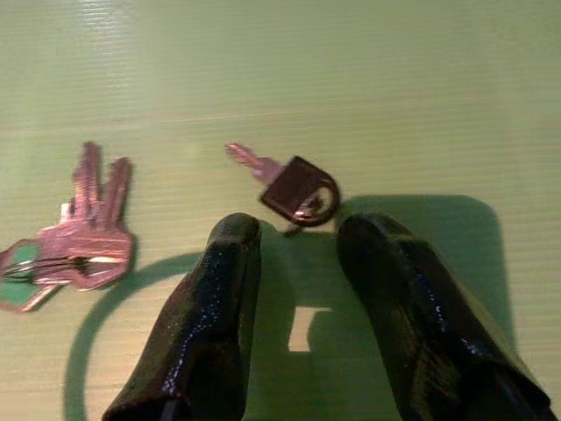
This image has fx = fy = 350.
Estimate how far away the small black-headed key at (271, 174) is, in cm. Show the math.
True span ≈ 4.4 cm
Edge pixels: (226, 147), (334, 213)
Span in pixels = sqrt((334 - 226)^2 + (213 - 147)^2) = 127 px
Depth = focal length * true span / span in pixels = 350 * 4.4 / 127 = 12.1 cm
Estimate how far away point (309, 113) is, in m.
0.127
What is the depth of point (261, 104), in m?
0.130
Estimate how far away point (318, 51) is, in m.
0.138
